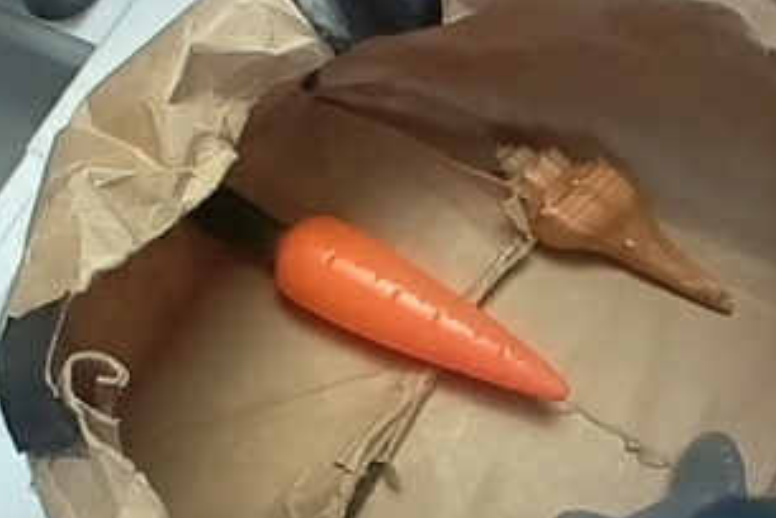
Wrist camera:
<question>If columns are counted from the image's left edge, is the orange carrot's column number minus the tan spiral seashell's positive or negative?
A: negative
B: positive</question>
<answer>A</answer>
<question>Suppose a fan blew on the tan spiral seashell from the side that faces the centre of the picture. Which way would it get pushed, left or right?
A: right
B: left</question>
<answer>A</answer>
